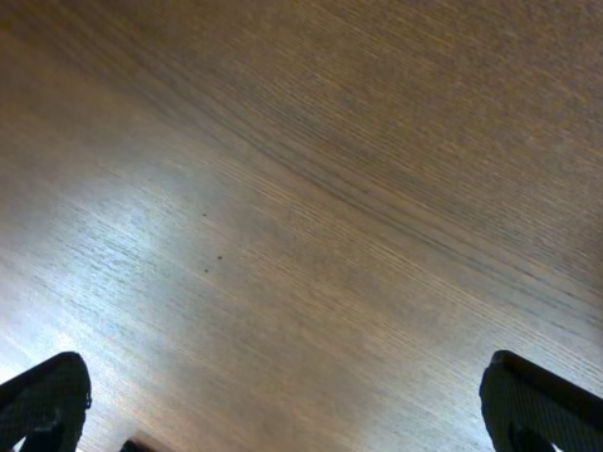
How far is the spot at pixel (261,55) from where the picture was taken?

9.5 in or so.

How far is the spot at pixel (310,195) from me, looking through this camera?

It's roughly 10.3 in from the lens.

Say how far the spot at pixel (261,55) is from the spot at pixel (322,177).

approx 3.2 in

